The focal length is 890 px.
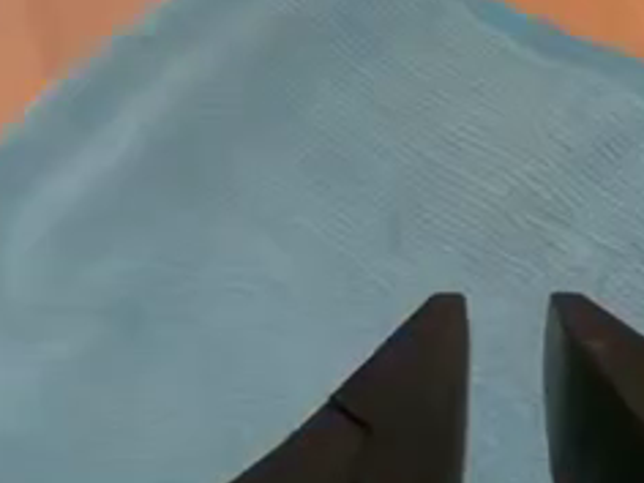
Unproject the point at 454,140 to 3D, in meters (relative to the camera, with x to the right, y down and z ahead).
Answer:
(0.031, -0.024, 0.206)

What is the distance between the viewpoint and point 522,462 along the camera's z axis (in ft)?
0.542

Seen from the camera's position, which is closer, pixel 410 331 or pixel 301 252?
pixel 410 331

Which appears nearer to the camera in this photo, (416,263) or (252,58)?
(416,263)

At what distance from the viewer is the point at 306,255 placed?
0.202m

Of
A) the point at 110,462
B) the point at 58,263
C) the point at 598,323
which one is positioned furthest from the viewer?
the point at 58,263

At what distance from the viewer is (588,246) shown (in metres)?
0.182

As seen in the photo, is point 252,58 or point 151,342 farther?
point 252,58

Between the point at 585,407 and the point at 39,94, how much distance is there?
0.210 m

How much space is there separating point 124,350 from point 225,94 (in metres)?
0.072

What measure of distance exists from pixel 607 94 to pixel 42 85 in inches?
6.13

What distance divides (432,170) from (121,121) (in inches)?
3.47

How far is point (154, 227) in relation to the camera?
21.9cm

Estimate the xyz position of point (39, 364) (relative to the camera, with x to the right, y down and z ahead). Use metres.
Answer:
(-0.063, 0.027, 0.210)

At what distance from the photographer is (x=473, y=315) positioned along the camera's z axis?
0.599ft

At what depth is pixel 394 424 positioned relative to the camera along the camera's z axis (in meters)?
0.071

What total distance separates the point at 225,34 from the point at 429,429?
0.193 m

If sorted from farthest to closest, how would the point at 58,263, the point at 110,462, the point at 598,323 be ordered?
the point at 58,263 → the point at 110,462 → the point at 598,323

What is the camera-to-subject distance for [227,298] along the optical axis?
0.666ft

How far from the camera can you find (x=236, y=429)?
186 mm

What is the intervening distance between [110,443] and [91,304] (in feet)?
0.115

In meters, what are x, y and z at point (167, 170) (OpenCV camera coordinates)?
(-0.038, -0.018, 0.227)

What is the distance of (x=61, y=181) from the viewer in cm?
23.6
